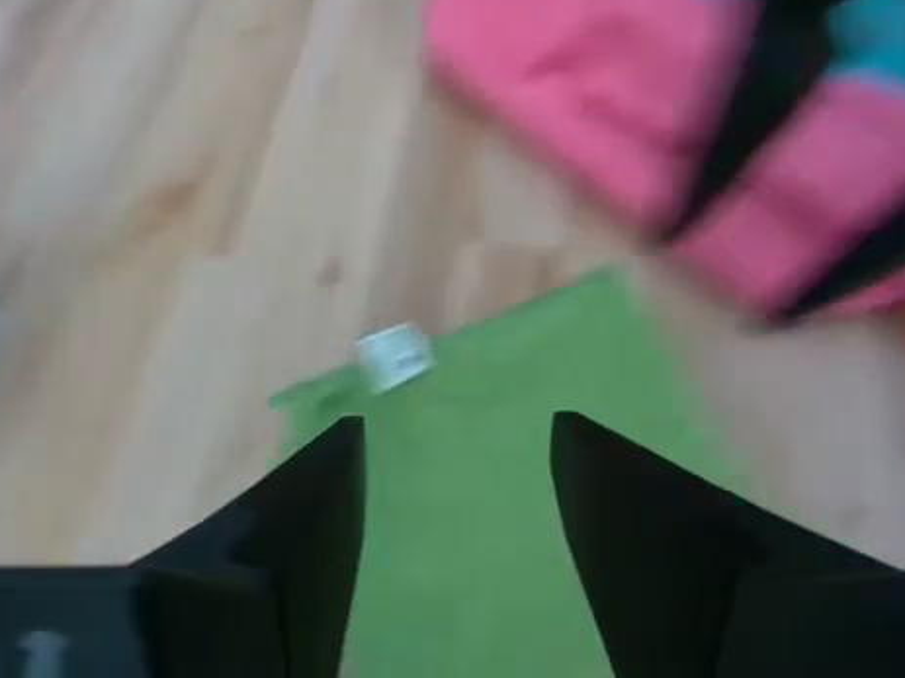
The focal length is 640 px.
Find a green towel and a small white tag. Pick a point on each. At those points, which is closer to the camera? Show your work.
Green towel: pixel (472, 600), depth ≈ 23.3 cm
Small white tag: pixel (397, 356), depth ≈ 26.6 cm
Compare the depths: 23.3 < 26.6
Closer to the camera: green towel
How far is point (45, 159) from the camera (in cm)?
33.2
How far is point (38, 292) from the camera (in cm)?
30.0
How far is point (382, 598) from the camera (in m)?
0.23
